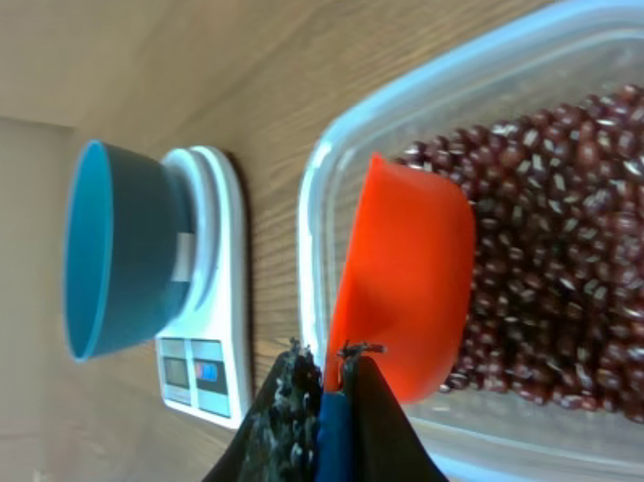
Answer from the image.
how much to nudge the hand left or right for the orange scoop
right by 1.4 cm

how much do we shift the wrist sideways to center the fingers on the white scale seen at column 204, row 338
1. right by 10.7 cm 2. left by 10.7 cm
2.

Project the fingertip-to-orange scoop vector onto the approach axis: how long is it?
1. 5.7 cm 2. 2.6 cm 3. 8.5 cm 4. 3.9 cm
2.

Could you estimate how far the blue bowl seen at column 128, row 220 is from the fingertips of the gripper?
1. 41.8 cm 2. 28.8 cm
2.

